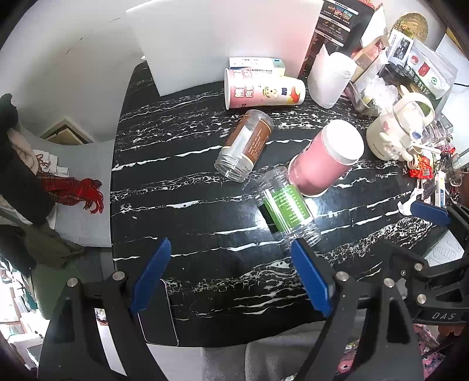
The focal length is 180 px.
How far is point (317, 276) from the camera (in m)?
0.076
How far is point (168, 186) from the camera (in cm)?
31.9
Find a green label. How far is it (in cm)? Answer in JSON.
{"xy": [285, 205], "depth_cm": 24.7}
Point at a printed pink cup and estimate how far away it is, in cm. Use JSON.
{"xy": [337, 147], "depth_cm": 18.5}
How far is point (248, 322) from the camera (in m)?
0.248
